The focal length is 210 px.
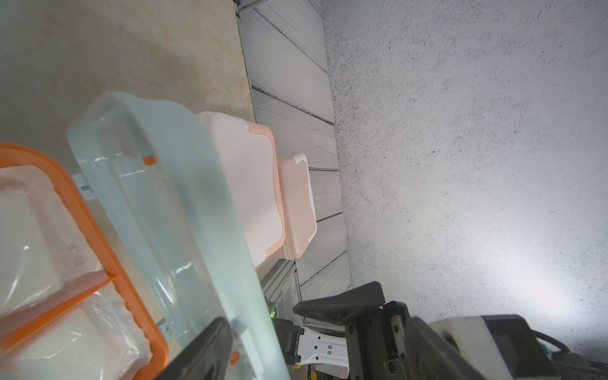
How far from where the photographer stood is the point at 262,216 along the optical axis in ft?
1.130

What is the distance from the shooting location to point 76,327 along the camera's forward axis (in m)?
0.169

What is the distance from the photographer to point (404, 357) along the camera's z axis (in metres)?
0.163

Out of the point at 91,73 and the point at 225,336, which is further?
the point at 91,73

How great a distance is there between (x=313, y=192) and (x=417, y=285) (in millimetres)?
418

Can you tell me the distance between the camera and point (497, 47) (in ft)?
1.450

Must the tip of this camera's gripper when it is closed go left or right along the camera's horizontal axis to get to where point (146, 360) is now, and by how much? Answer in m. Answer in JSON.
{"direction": "left", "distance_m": 0.169}

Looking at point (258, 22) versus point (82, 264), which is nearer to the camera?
point (82, 264)

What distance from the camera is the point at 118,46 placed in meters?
0.297

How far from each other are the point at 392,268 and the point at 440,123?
0.409 metres

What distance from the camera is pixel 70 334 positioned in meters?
0.166

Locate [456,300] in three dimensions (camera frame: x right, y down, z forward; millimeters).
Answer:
(427, 273, 624)

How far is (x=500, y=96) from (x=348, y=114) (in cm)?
33.3

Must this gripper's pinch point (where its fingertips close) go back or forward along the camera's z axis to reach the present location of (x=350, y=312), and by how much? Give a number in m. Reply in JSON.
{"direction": "forward", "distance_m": 0.082}

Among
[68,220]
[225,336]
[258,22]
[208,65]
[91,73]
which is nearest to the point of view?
[225,336]

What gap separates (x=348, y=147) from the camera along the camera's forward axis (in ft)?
2.041

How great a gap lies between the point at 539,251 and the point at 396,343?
0.598 m

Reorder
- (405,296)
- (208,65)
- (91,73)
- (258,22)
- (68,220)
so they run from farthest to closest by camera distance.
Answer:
(405,296)
(258,22)
(208,65)
(91,73)
(68,220)

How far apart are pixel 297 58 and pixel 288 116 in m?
0.140

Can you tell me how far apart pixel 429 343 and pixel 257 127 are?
13.12 inches

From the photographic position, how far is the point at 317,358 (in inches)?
16.68

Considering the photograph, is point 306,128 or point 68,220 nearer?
point 68,220

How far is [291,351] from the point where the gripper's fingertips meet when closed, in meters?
0.402

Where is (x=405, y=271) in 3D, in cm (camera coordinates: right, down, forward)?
(29.2, 20.3, 65.6)

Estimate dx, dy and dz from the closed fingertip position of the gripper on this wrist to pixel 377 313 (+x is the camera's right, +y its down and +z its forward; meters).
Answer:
(0.057, 0.040, 0.087)

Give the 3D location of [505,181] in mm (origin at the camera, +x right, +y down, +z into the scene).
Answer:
(461, -44, 501)

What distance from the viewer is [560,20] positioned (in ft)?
1.313
